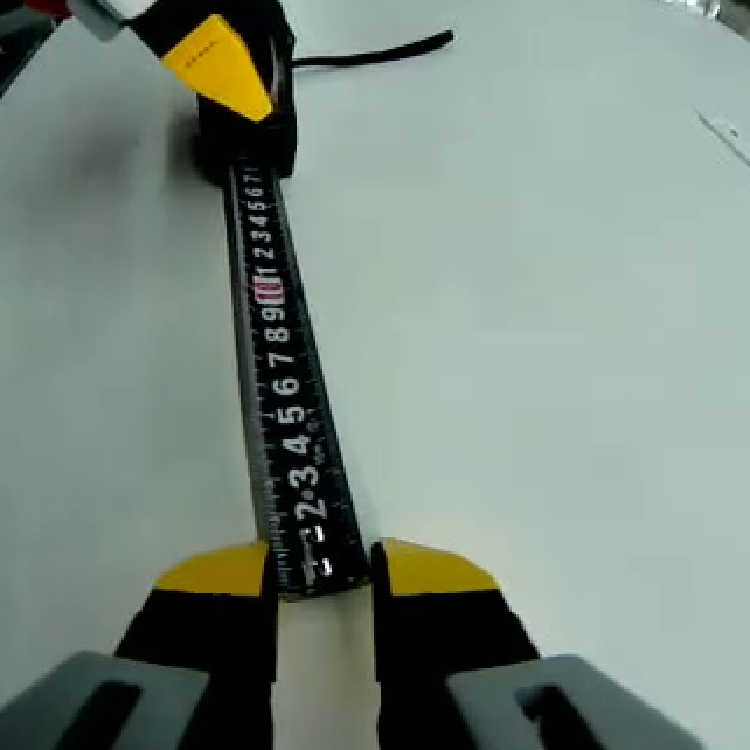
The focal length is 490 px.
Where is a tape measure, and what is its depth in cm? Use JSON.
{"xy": [302, 491], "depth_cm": 12.0}
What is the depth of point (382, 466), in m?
0.144
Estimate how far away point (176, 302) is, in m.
0.185
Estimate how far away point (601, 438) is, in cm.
14.7
